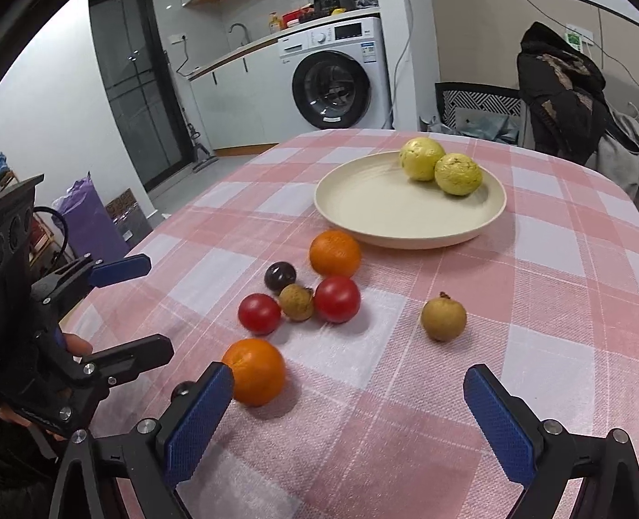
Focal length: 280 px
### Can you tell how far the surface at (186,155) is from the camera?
2.3 meters

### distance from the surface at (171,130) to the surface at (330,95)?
1.5 meters

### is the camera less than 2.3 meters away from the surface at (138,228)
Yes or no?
yes

